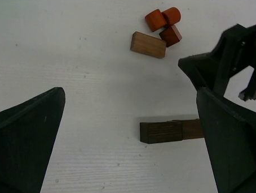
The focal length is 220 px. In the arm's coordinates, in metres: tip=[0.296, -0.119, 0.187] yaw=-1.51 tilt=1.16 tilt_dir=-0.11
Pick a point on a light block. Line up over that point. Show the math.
Light block: pixel (147, 44)
Going straight down, the gripper lands at: (83, 118)
Gap right in the picture: about 0.096 m
Gap up in the picture: about 0.121 m
Picture right, in the arm's axes = (cos(yaw), sin(yaw)) = (cos(-1.51), sin(-1.51)) = (0.061, -0.998)
Picture up, in the arm's axes = (-sin(yaw), cos(yaw)) = (0.998, 0.061)
Move = gap right * picture right + gap up * picture up = 0.096 * (0.061, -0.998) + 0.121 * (0.998, 0.061) = (0.127, -0.088) m
Target = tip + move = (0.296, -0.119) + (0.127, -0.088) = (0.423, -0.207) m
Distance to move = sqrt(0.127^2 + (-0.088)^2) = 0.155 m
Lined up already (within 0.02 m)? 0.155 >= 0.02, so no
